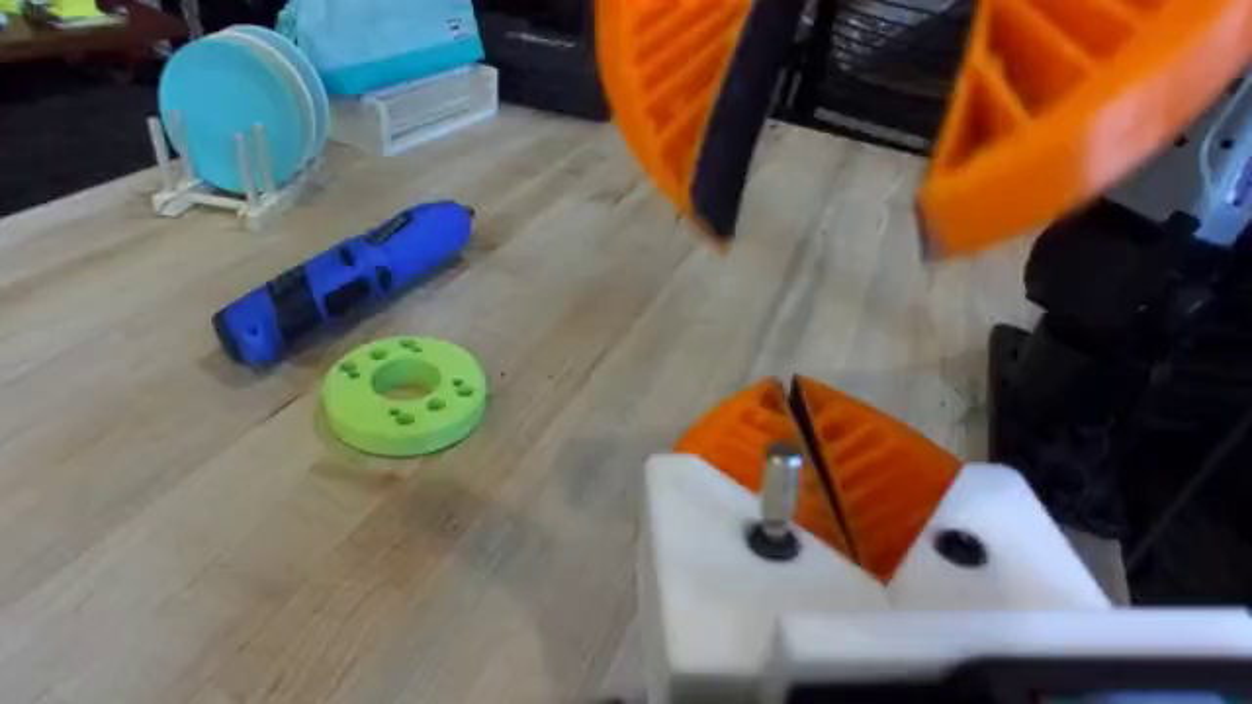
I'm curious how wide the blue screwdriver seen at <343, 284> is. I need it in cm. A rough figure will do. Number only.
5
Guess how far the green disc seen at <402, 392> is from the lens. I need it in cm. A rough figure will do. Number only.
41
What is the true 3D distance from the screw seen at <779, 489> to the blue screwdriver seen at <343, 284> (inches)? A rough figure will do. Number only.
15
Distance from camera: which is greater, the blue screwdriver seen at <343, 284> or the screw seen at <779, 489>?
blue screwdriver
